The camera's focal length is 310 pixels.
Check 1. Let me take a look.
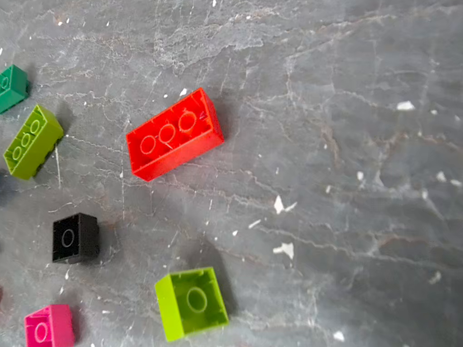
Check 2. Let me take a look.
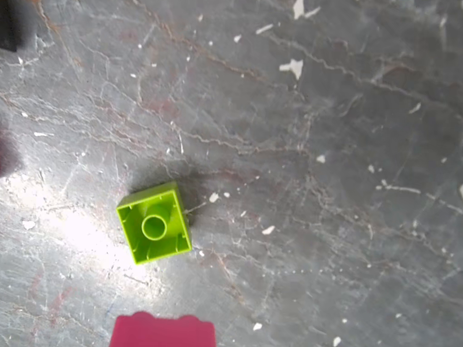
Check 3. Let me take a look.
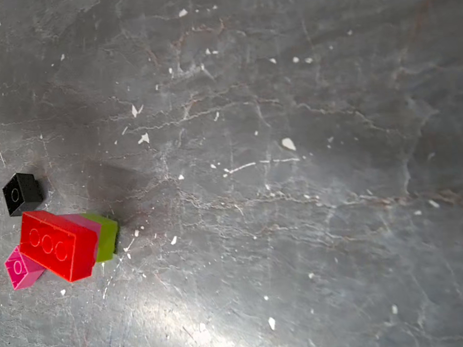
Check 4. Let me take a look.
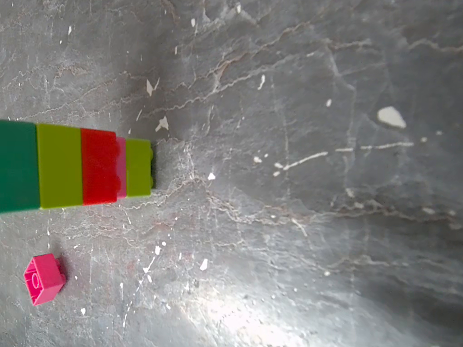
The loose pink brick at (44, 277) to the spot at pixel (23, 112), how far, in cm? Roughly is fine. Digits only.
17
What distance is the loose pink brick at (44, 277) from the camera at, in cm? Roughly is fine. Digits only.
23
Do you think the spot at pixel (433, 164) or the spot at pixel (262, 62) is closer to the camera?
spot at pixel (433, 164)
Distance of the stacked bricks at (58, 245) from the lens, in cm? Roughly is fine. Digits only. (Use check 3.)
19
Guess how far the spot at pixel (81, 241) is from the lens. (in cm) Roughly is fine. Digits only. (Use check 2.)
17
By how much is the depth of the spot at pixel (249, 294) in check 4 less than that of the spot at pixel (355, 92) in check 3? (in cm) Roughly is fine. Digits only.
4
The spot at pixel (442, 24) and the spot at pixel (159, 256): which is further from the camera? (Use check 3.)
spot at pixel (159, 256)
